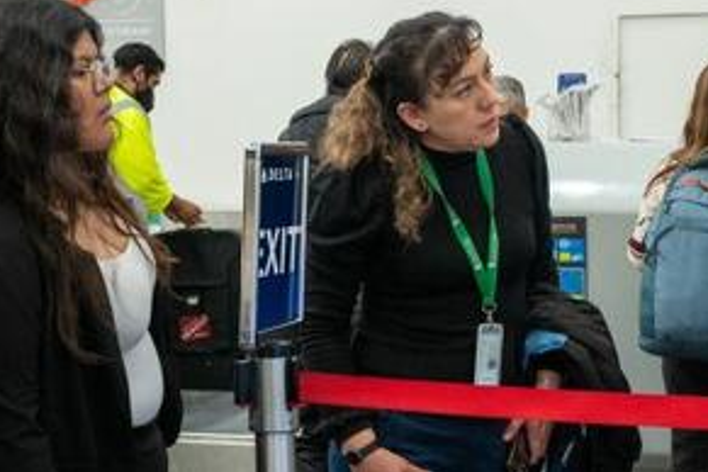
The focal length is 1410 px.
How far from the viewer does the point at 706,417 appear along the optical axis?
86.1 inches

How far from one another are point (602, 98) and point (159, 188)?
9.25 ft

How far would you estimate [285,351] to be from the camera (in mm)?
2119

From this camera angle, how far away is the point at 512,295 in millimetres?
2433

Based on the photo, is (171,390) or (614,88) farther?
(614,88)

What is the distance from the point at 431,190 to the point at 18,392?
0.78 meters

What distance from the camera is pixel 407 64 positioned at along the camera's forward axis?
2.27m

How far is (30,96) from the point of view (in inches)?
75.1

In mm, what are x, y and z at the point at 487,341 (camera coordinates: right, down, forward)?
(224, 177, 2348)

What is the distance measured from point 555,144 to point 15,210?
3.08 m

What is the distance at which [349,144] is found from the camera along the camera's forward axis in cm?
231

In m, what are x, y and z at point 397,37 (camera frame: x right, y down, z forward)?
(0.07, -0.32, 2.29)

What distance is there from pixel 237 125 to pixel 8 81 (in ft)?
20.4

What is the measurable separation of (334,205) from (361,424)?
357 mm

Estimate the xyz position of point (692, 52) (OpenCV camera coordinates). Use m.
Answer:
(1.79, -0.97, 7.40)

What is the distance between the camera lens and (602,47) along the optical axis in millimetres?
7514

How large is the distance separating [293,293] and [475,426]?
0.43 metres

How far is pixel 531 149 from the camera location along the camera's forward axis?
2494 millimetres

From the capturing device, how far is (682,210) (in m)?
3.63
